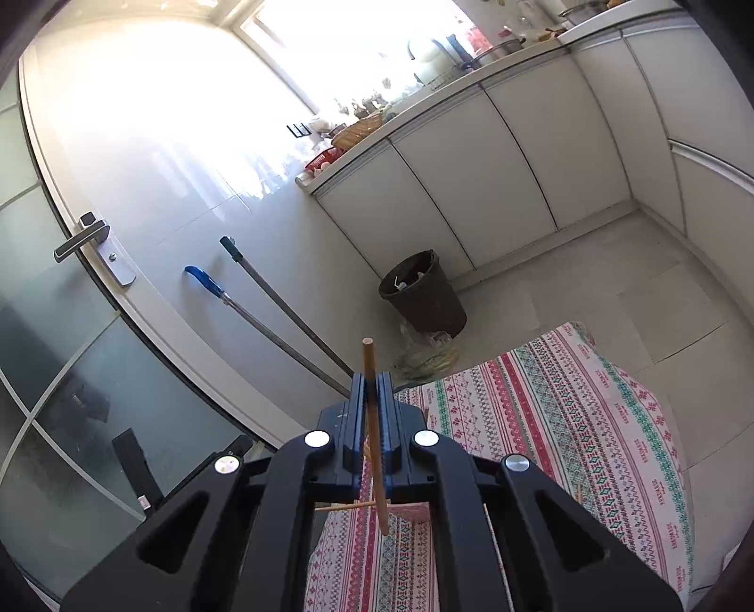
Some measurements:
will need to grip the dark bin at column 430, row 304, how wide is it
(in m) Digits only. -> 0.217
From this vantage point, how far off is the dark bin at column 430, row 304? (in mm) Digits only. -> 1021
